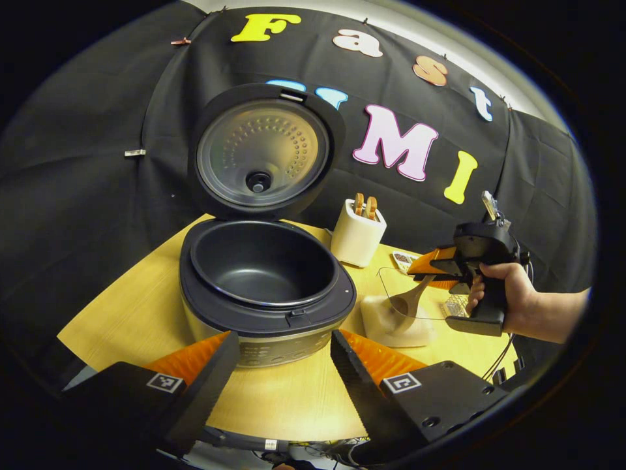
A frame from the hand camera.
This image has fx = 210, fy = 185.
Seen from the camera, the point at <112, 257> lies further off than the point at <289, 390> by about 0.337 metres.
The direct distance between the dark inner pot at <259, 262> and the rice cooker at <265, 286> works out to 0.054 metres.
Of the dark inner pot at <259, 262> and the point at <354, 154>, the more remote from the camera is the point at <354, 154>.
